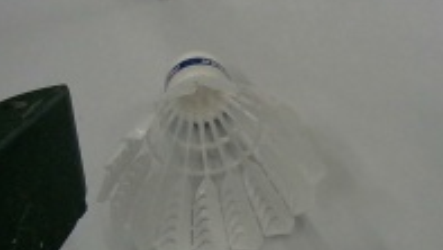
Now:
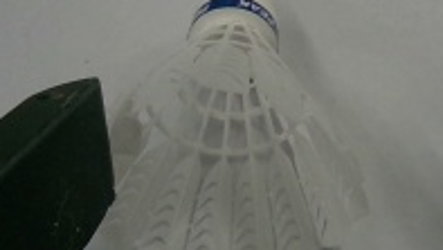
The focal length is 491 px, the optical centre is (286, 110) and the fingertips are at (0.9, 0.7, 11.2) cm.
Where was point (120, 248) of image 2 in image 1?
out of view
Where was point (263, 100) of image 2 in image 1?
[228, 130]
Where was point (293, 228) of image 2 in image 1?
[271, 212]
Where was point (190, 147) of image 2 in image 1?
[180, 172]
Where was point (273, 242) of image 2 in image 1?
[258, 226]
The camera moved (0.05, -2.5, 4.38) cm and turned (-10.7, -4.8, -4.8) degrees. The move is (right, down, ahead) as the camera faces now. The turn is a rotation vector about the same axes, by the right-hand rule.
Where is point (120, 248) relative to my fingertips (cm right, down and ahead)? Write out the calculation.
Match in image 1: out of view, so can't triangulate
Depth by eye ≈ 13.1 cm
Right of the camera = (x − centre x) × depth ÷ focal length = (120 − 286) × 13.1 ÷ 491 = -4.4 cm
Down from the camera = (y − centre y) × depth ÷ focal length = (248 − 110) × 13.1 ÷ 491 = 3.7 cm
From the fingertips = (right, down, depth) − fingertips = (-4.4, 3.7, 13.1) − (0.9, 0.7, 11.2) = (-5.3, 3.0, 1.9) cm
If I closed now, would that point be between the fingertips? no
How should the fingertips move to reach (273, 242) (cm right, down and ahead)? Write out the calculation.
Match in image 1: (258, 226)
Lens distortion: small
Corrected for the turn = (258, 226) rotated by (10.7, 4.8, 4.8) degrees = (294, 131)
Parallax in y = 131 − 242 = -111 px
Pixels from centre = 131 − 110 = 21 px
Depth = (focal length × move down − pixels from centre × move ahead) ÷ parallax = (491 × (-2.5) − 21 × 4.38) ÷ (-111) = (-1227.5 − 91.98) ÷ (-111) = -1319.48 ÷ (-111) = 11.9 cm
Right of the camera = (x − centre x) × depth ÷ focal length = (273 − 286) × 11.9 ÷ 491 = -0.3 cm
Down from the camera = (y − centre y) × depth ÷ focal length = (242 − 110) × 11.9 ÷ 491 = 3.2 cm
From the fingertips = (right, down, depth) − fingertips = (-0.3, 3.2, 11.9) − (0.9, 0.7, 11.2) = (-1.2, 2.5, 0.7) cm
If I closed now, would that point be between the fingertips? no
